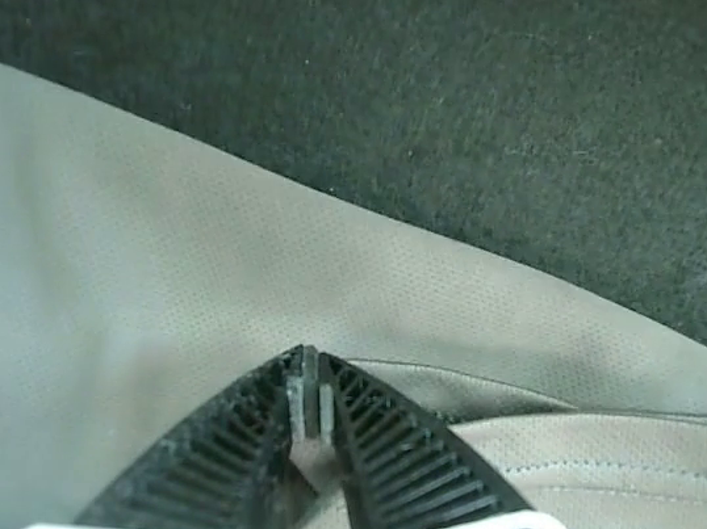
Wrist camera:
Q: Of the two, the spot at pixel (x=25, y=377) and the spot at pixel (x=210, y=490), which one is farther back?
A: That would be the spot at pixel (x=25, y=377).
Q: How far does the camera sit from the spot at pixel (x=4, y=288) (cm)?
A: It's about 14.9 cm away.
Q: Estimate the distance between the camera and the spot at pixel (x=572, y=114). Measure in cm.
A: The depth is 15.3 cm.
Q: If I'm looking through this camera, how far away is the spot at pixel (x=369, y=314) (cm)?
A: Maybe 14.8 cm.
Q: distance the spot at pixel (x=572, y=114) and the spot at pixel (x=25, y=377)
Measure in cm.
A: Approximately 15.3 cm.
